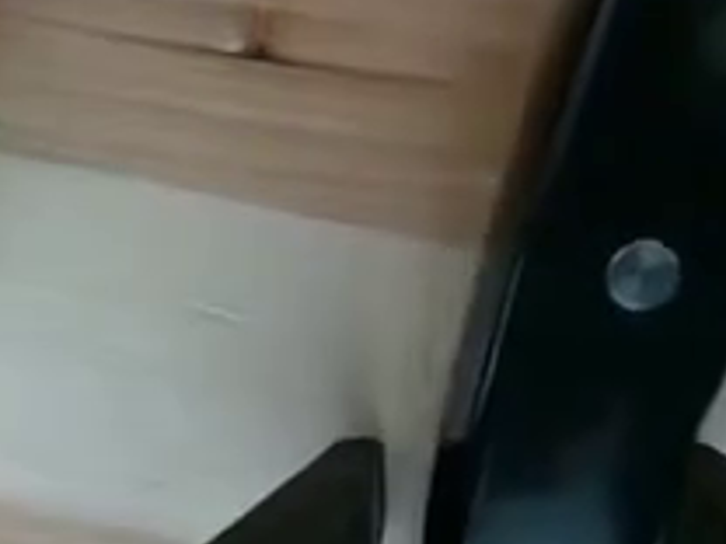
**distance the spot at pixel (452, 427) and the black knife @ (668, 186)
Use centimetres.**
2.8

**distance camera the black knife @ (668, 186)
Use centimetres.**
7.8

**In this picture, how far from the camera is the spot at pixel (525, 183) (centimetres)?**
8.3

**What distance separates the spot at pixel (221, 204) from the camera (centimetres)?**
9.4

